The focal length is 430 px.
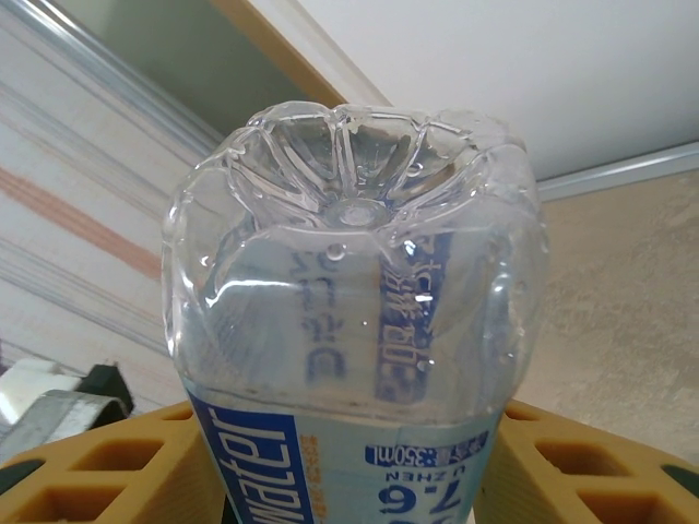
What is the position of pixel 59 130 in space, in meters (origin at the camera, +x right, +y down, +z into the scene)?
(-0.443, -0.199, 0.657)

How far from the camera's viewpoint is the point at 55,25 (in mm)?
647

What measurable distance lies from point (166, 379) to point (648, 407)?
667 mm

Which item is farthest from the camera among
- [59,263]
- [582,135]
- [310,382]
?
[59,263]

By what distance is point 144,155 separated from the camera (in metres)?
0.731

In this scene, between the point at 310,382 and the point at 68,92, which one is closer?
the point at 310,382

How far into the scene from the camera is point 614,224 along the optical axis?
0.490 metres

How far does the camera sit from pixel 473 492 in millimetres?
71

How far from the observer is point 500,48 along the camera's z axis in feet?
1.744

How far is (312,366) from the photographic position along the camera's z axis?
6.1cm

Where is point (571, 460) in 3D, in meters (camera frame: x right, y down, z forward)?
(0.038, 0.034, 0.072)

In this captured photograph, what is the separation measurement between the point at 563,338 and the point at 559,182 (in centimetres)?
23.2

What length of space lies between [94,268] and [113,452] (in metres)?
0.696

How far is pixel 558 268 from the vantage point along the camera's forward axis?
0.511m

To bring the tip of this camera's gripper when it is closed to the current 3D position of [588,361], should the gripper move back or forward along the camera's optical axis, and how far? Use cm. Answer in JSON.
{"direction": "forward", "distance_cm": 33.3}

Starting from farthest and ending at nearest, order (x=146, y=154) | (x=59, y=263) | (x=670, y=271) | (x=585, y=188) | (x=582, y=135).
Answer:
(x=146, y=154), (x=59, y=263), (x=582, y=135), (x=585, y=188), (x=670, y=271)

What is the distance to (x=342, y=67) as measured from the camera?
2.124 feet

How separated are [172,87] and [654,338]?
82.0cm

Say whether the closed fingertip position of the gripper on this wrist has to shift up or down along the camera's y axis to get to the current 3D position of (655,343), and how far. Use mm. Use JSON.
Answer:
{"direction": "down", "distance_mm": 43}

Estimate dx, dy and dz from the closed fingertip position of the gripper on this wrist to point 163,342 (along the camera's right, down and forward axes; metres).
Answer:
(-0.310, 0.106, 0.629)

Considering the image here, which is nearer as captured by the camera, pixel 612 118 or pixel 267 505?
pixel 267 505

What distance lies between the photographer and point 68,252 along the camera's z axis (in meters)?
0.649

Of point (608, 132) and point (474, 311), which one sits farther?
point (608, 132)

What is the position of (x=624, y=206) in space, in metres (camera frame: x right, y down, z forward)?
(0.320, -0.061, 0.493)

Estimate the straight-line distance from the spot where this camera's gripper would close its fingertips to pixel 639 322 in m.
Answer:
0.426

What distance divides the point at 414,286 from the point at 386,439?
0.073ft
